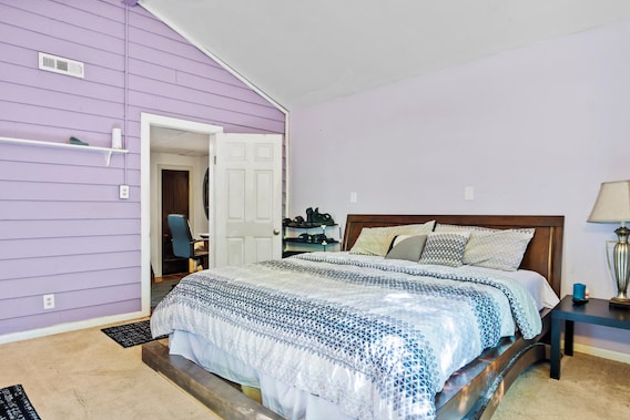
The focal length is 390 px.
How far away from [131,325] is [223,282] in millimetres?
1801

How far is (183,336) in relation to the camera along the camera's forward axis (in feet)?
8.32

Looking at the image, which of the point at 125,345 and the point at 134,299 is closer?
the point at 125,345

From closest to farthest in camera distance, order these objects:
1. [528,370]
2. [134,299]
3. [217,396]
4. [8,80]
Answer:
[217,396] < [528,370] < [8,80] < [134,299]

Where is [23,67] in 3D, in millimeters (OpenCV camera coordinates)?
(-2406, -1182, 3278)

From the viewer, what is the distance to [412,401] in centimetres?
132

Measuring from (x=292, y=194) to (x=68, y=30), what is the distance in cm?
291

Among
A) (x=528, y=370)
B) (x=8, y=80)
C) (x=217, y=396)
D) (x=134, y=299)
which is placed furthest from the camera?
(x=134, y=299)

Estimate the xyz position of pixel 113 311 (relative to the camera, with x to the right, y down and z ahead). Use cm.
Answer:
(-194, 98, 378)

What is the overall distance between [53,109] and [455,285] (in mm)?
3534

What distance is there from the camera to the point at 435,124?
3851mm

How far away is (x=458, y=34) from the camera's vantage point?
133 inches

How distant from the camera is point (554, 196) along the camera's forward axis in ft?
10.3

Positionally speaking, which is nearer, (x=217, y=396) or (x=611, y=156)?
(x=217, y=396)

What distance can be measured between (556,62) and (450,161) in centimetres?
113

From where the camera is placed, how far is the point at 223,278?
8.13 ft

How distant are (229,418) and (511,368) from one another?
1.58m

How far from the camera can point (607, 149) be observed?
2888 millimetres

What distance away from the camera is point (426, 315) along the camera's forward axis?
1689mm

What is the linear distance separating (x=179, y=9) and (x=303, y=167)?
221 cm

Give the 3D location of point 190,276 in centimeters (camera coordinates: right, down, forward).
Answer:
(-84, 45, 264)

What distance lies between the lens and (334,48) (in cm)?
397
